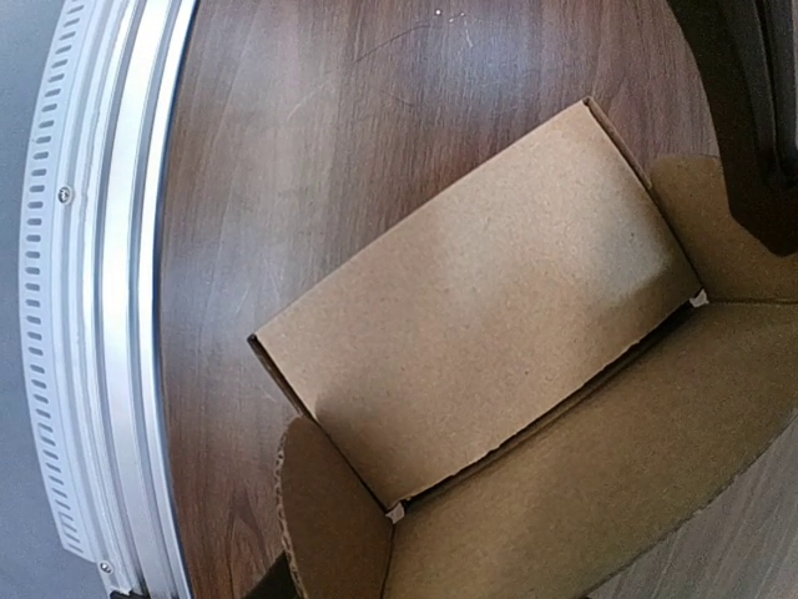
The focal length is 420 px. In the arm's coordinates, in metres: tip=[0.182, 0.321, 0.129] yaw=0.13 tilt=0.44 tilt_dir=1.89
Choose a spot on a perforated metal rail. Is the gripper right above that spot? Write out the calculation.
Perforated metal rail: pixel (100, 312)
Going straight down, the gripper lands at: (421, 468)
Offset right in the image ~ -0.193 m
Offset up in the image ~ 0.051 m
Image right, in the arm's axes = (cos(yaw), sin(yaw)) = (cos(0.13), sin(0.13)) = (0.992, 0.130)
Image up, in the arm's axes = (-sin(yaw), cos(yaw)) = (-0.130, 0.992)
Move = offset right * image right + offset up * image up = -0.193 * (0.992, 0.130) + 0.051 * (-0.130, 0.992) = (-0.198, 0.026) m
Goal = tip + move = (0.182, 0.321) + (-0.198, 0.026) = (-0.016, 0.347) m
Distance to move = sqrt((-0.198)**2 + 0.026**2) = 0.200 m
Lined up (within 0.02 m)? 0.200 >= 0.02, so no
